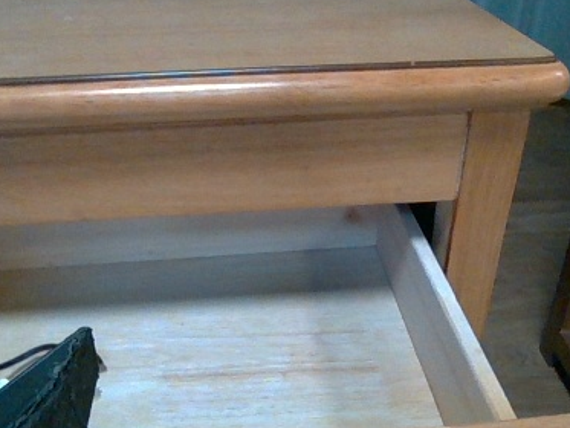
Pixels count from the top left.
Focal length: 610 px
how far is the hand from the drawer at [436, 340] at the finger tips
Answer: Roughly 29.4 cm.
